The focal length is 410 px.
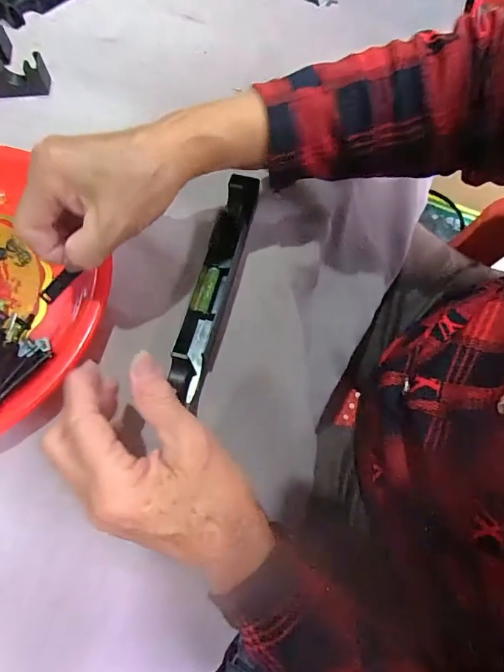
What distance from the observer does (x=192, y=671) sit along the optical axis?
321mm

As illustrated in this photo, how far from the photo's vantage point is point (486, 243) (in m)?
0.45

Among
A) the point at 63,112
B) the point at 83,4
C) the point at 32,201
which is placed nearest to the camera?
the point at 32,201

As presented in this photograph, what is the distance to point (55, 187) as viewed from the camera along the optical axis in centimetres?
22.7

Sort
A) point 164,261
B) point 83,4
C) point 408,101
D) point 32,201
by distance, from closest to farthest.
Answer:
point 32,201
point 408,101
point 164,261
point 83,4

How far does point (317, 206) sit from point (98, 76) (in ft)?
0.89

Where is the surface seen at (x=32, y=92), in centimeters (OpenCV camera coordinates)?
(-22.1, -24.6, 39.3)

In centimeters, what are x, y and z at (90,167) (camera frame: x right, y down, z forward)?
(-9.2, -9.7, 22.7)

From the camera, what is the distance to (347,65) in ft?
0.84

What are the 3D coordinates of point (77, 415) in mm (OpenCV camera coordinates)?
(-88, 40, 206)

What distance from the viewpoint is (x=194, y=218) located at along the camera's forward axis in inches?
13.66

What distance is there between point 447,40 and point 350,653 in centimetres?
35.4

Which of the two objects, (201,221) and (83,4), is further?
(83,4)

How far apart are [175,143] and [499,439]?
23.8 centimetres

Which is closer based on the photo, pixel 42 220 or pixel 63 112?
pixel 42 220

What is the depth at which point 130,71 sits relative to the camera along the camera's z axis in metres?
0.41

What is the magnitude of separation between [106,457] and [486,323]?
0.781 ft

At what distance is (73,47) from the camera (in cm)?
41.7

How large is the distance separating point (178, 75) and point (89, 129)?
0.11m

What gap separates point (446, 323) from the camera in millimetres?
310

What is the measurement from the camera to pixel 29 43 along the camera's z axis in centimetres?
41.4

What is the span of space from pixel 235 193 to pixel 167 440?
21.3 cm

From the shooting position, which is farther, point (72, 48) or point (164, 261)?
point (72, 48)
